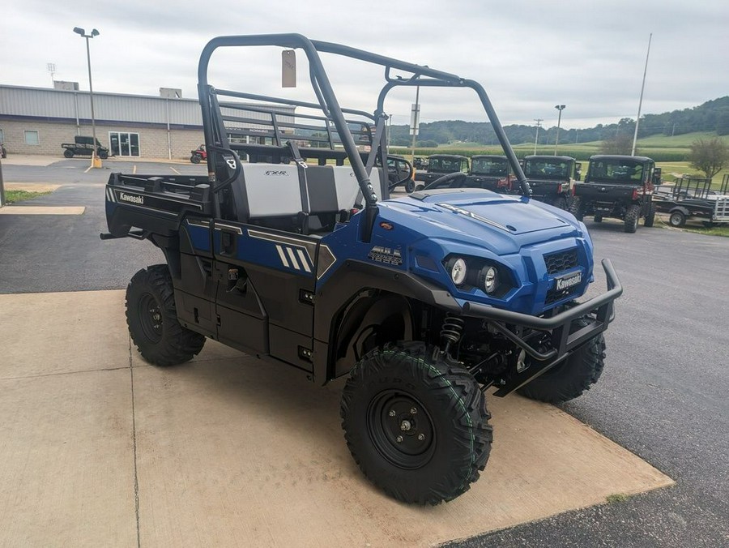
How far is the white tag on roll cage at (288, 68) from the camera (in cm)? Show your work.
Edge pixels: (289, 49), (289, 88)
True span ≈ 20.5 cm
Apparent span = 88 − 49 = 39 px
Focal length ≈ 540 px
Depth = focal length × true span ÷ apparent span = 540 × 20.5 ÷ 39 = 283.8 cm
